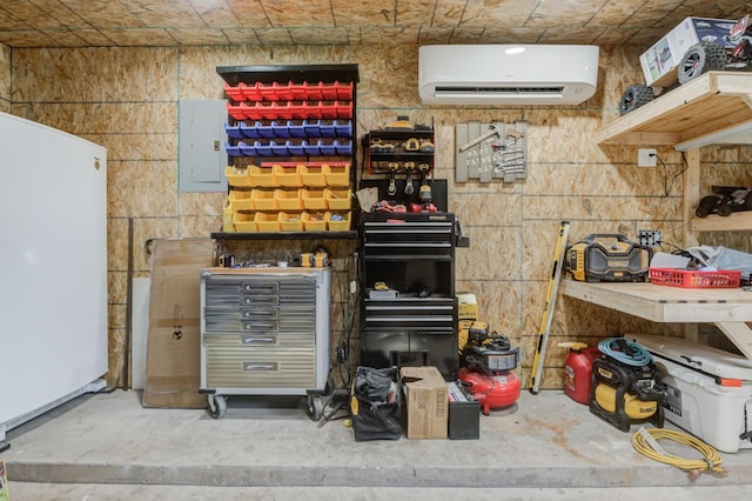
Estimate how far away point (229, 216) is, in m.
2.93
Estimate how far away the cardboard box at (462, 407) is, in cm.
232.0
